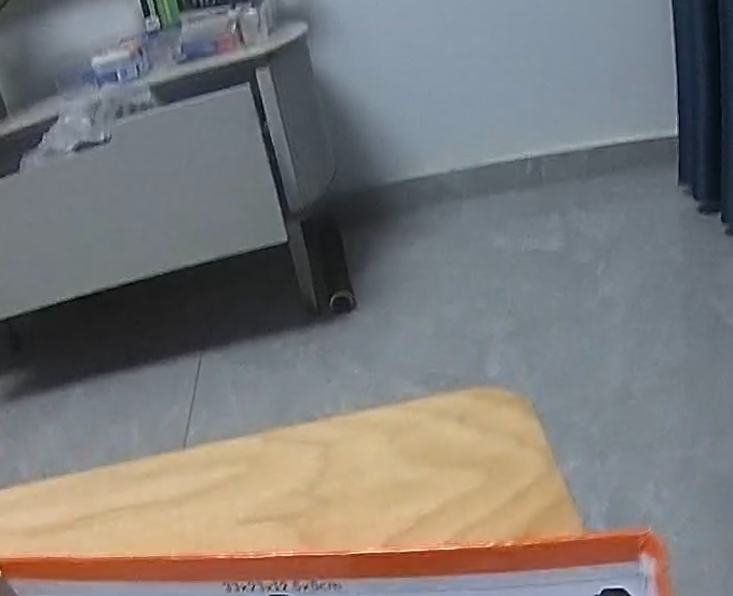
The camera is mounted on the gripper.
Operator: How far is it from point 655,8 over to point 723,361?
A) 1594 millimetres
B) 791 millimetres
Robot: B) 791 millimetres
Operator: So how far away from us is point 731,497 in this picture?
A) 1367 millimetres
B) 772 millimetres
C) 436 millimetres
D) 2421 millimetres
Robot: B) 772 millimetres
Operator: Point 177,220: more than 3000 millimetres from the lens or not?
A) Yes
B) No
Robot: B) No
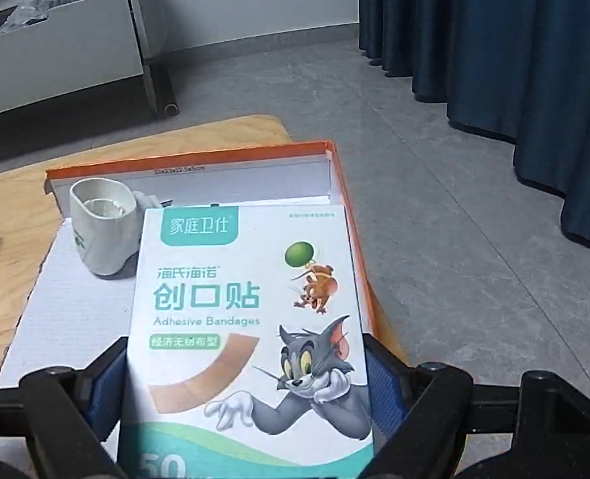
Operator: How far is it from point 153,421 over to point 475,110?
A) 1211 millimetres
B) 820 millimetres
C) 556 millimetres
Robot: A) 1211 millimetres
Operator: So how far away from us is point 475,110 in this picture?
A) 1154 millimetres
B) 583 millimetres
Robot: A) 1154 millimetres
Operator: Point 153,421: more than 150 millimetres from the lens or not?
A) Yes
B) No
Robot: B) No
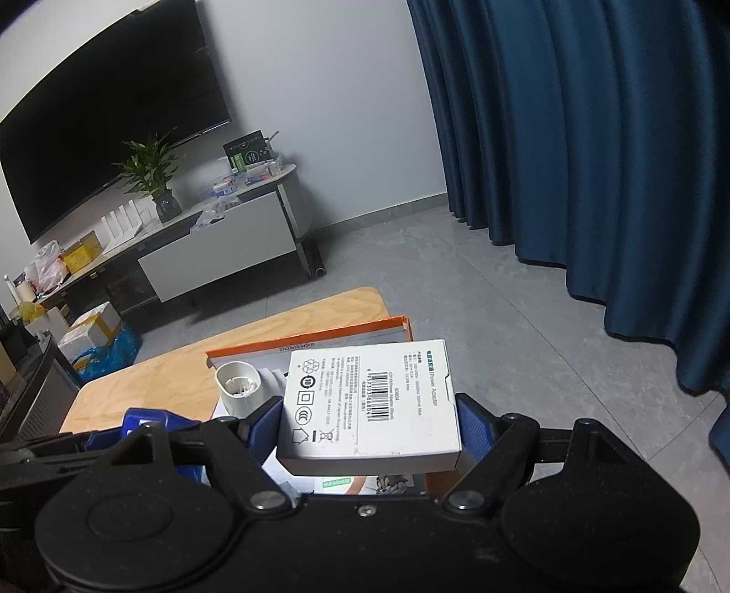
Operator: How far is it from point 169,201 over to point 222,465?
A) 1486 millimetres
B) 2867 millimetres
Robot: A) 1486 millimetres
Operator: So how far away from us is point 374,486 in this picture?
A) 321 millimetres
B) 499 millimetres
C) 206 millimetres
Robot: C) 206 millimetres
Operator: Point 222,465: more than 31 millimetres from the lens or not?
A) Yes
B) No
Robot: A) Yes
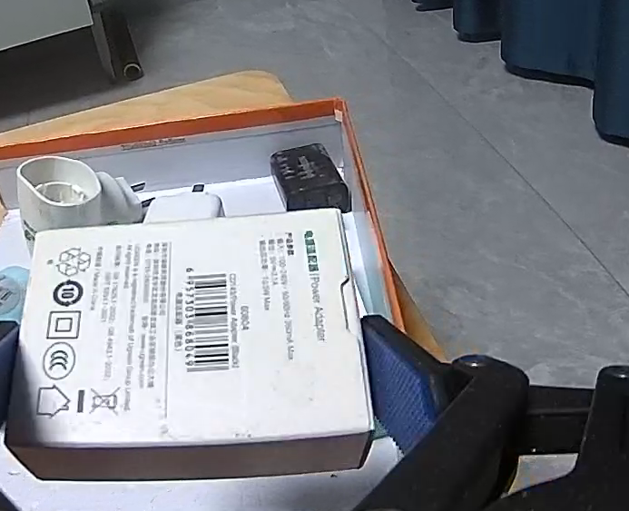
Operator: How far is it from point 355,109 over to point 48,74?
A) 1249 millimetres
B) 434 millimetres
C) 2120 millimetres
D) 736 millimetres
Robot: D) 736 millimetres
Operator: So how far away from us is point 376,364 in this picture?
A) 199 millimetres
B) 125 millimetres
Robot: B) 125 millimetres
Operator: Point 419,220: more than 600 millimetres from the lens or not?
A) Yes
B) No
Robot: A) Yes
